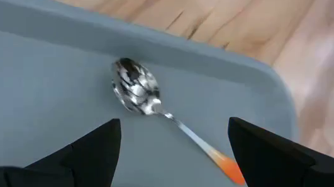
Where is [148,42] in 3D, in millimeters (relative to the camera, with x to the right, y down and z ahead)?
(-15, -39, 154)

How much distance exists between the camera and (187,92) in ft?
0.610

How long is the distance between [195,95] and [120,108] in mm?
71

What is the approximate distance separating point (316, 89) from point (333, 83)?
43 mm

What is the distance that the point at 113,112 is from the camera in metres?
0.155

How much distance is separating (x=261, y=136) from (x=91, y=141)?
66 mm

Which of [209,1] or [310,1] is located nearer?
[209,1]

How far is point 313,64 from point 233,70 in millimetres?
156

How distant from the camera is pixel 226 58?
7.29 inches

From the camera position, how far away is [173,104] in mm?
179

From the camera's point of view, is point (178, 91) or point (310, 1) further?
point (310, 1)

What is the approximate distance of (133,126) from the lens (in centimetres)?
16.1

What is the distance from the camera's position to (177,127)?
17.9cm

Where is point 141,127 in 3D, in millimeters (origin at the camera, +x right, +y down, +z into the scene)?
(-21, 27, 164)

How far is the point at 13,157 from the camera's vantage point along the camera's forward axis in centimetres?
12.4

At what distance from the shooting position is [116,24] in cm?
13.9

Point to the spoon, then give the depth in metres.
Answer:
(136, 92), 0.138 metres

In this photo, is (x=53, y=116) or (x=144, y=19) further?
(x=144, y=19)
